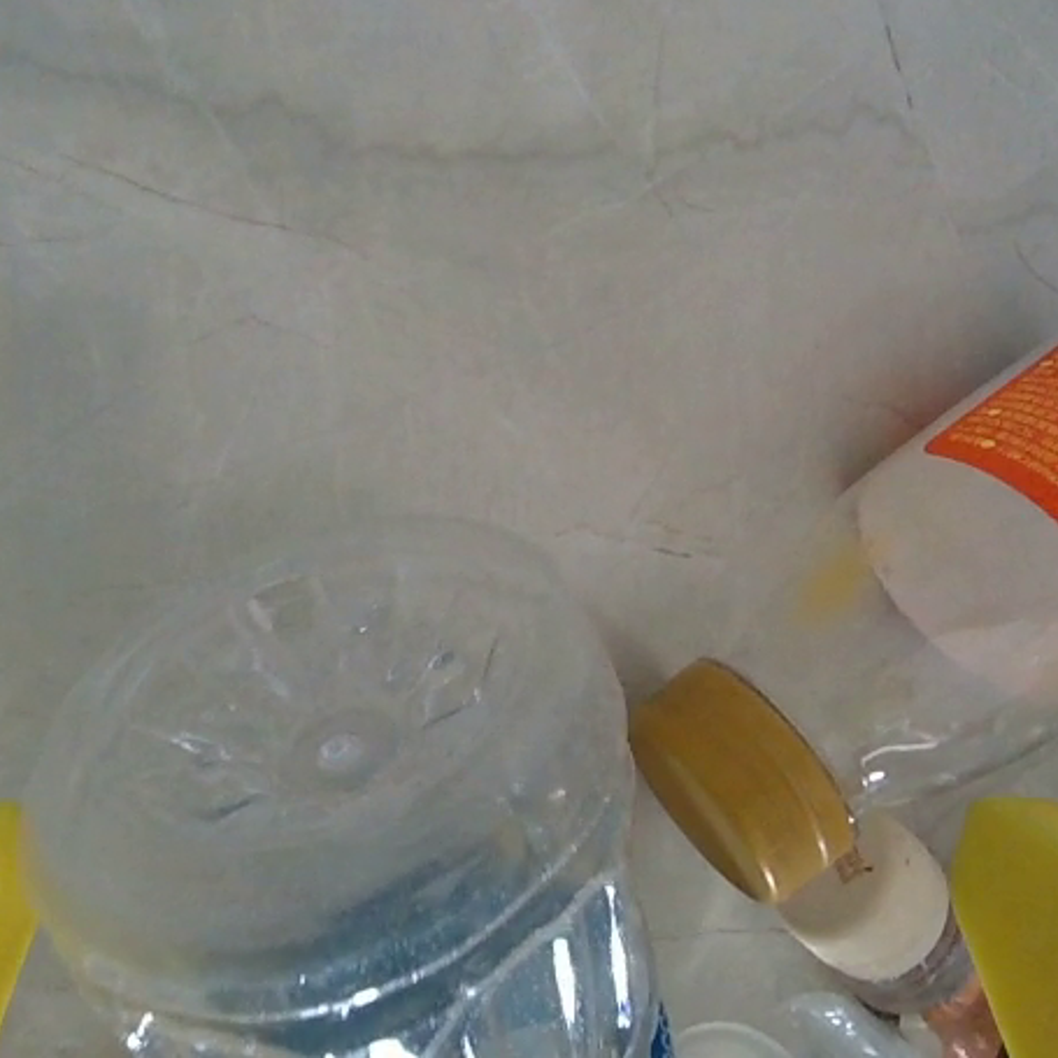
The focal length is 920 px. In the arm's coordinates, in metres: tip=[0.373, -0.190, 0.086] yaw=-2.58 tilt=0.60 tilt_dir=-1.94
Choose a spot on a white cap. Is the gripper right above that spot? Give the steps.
White cap: at (868, 917)
Spot straight below the gripper: (324, 704)
Offset right in the picture ≈ 0.103 m
Offset up in the picture ≈ -0.056 m
Picture right, in the arm's axes = (cos(yaw), sin(yaw)) = (cos(-2.58), sin(-2.58)) = (-0.846, -0.533)
Picture up, in the arm's axes = (-sin(yaw), cos(yaw)) = (0.533, -0.846)
Move = offset right · picture right + offset up · picture up = 0.103 · (-0.846, -0.533) + (-0.056) · (0.533, -0.846) = (-0.117, -0.008) m
New position = tip + move = (0.373, -0.190) + (-0.117, -0.008) = (0.256, -0.198) m
Distance to move = √((-0.117)² + (-0.008)²) = 0.117 m
Lined up (within 0.02 m)? 0.117 ≥ 0.02, so no
